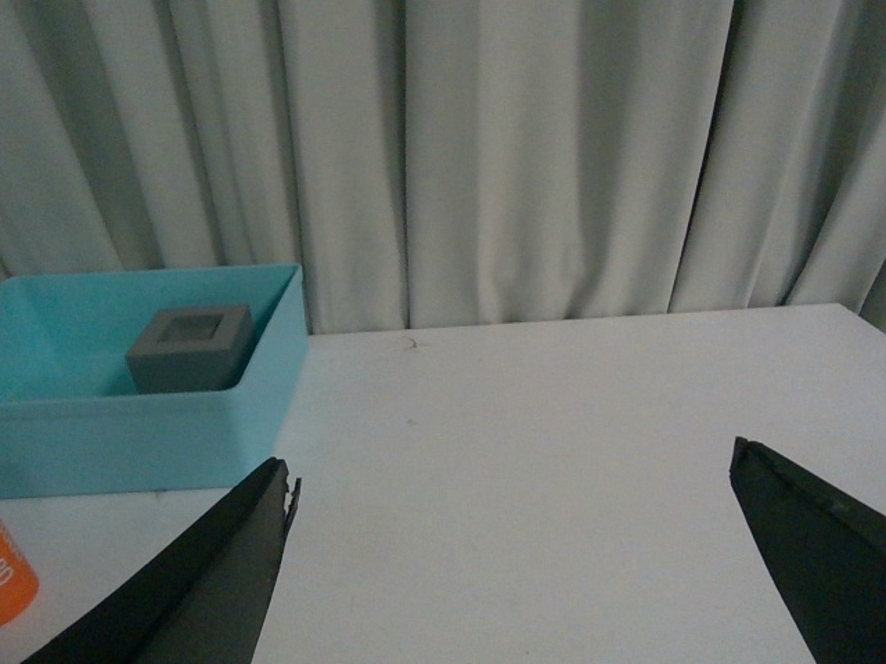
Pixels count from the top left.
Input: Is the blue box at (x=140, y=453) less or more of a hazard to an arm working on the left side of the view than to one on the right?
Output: More.
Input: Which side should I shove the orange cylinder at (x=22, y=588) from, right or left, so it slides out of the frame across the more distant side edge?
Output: Left.
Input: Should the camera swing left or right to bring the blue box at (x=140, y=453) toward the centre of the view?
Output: Left.
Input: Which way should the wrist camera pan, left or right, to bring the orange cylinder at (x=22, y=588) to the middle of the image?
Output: Left.
